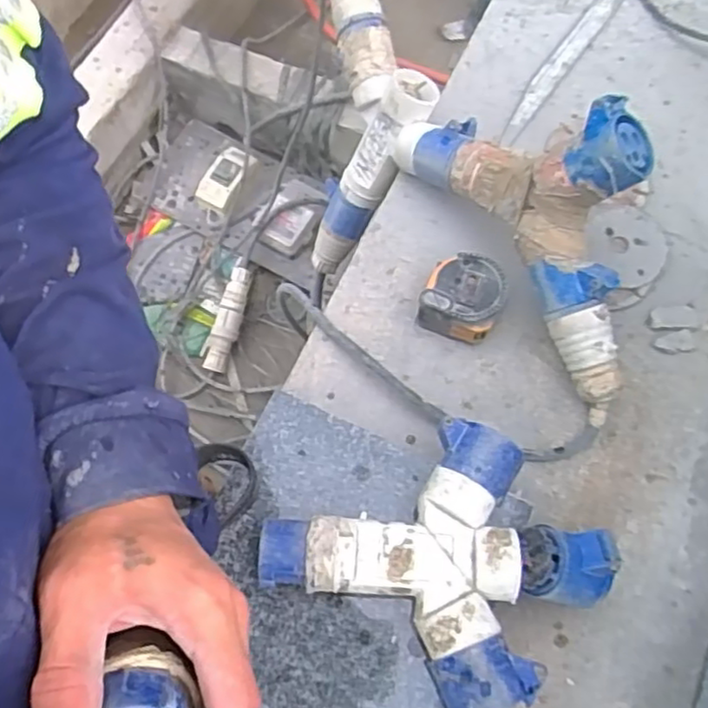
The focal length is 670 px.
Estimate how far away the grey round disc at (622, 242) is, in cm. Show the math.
Edge pixels: (627, 205), (627, 289)
True size ≈ 7.8 cm
Apparent size = 289 - 205 = 84 px
Depth = focal length * true size / apparent size = 670 * 7.8 / 84 = 62.2 cm
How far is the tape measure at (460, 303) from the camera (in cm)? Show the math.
Edge pixels: (479, 255), (446, 337)
True size ≈ 7.7 cm
Apparent size = sqrt((479 - 446)^2 + (337 - 255)^2) = 88 px
Depth = focal length * true size / apparent size = 670 * 7.7 / 88 = 58.6 cm
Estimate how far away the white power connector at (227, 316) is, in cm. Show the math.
Edge pixels: (247, 267), (210, 372)
True size ≈ 22.5 cm
Apparent size = sqrt((247 - 210)^2 + (372 - 267)^2) = 111 px
Depth = focal length * true size / apparent size = 670 * 22.5 / 111 = 135.8 cm
